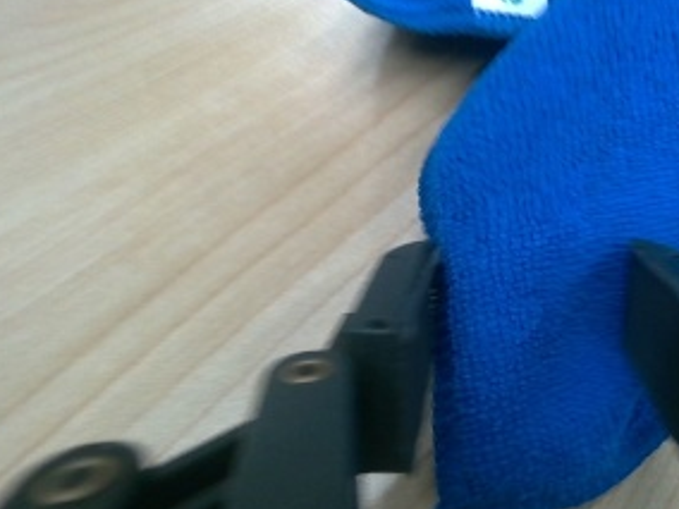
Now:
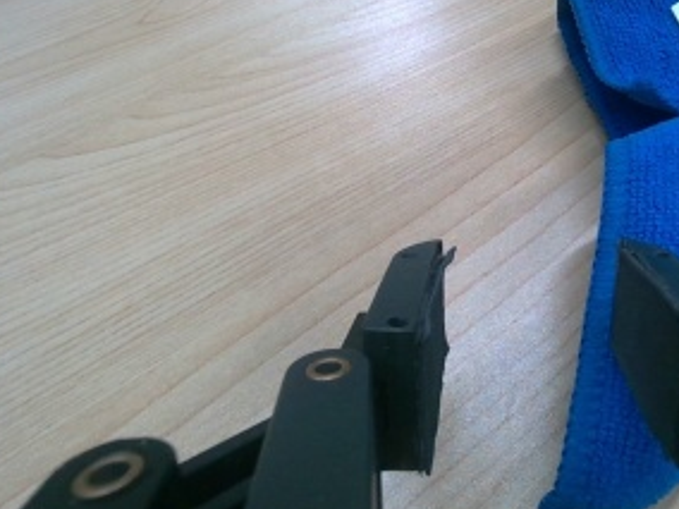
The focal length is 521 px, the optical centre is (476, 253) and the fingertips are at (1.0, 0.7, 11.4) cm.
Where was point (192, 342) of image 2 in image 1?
[78, 321]
